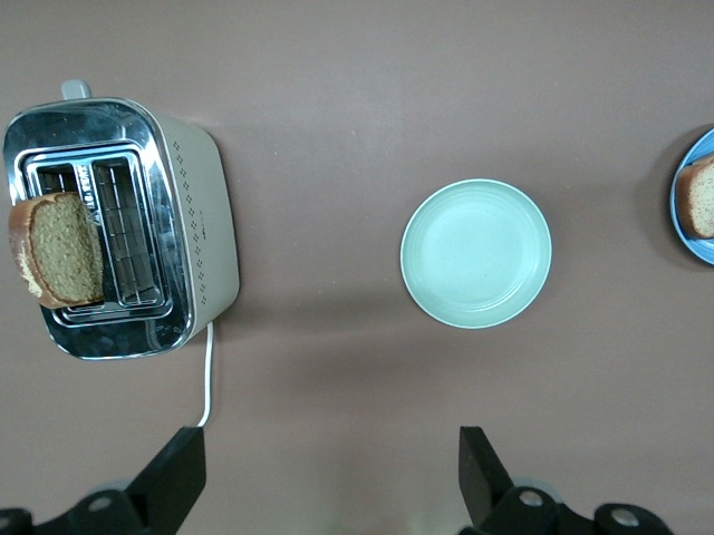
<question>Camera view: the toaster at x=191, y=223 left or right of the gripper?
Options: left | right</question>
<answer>left</answer>
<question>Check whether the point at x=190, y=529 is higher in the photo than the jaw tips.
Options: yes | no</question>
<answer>no</answer>
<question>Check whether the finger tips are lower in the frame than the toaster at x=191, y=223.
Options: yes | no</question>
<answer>yes</answer>
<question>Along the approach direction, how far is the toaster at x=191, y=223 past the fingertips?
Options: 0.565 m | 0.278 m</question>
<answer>0.278 m</answer>
